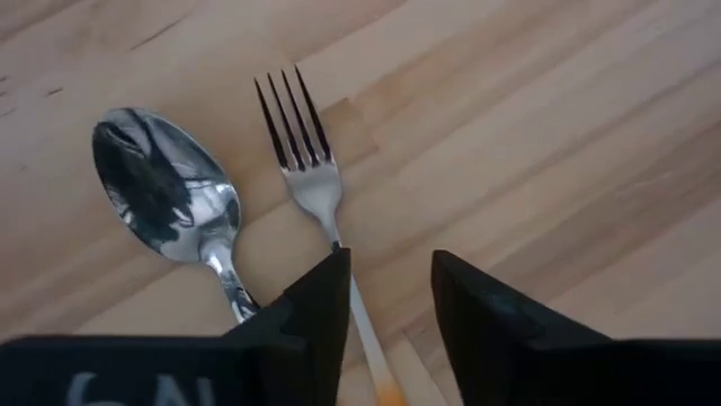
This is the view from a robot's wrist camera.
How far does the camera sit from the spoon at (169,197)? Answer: about 13.0 centimeters
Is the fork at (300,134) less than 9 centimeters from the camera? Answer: no
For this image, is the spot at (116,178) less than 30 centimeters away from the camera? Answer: yes
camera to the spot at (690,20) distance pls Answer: about 16.4 centimeters
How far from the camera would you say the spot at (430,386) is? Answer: about 14.8 centimeters
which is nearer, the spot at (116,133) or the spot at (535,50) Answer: the spot at (116,133)
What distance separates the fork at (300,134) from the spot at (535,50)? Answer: about 10.9 centimeters
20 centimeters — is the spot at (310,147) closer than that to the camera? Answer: yes
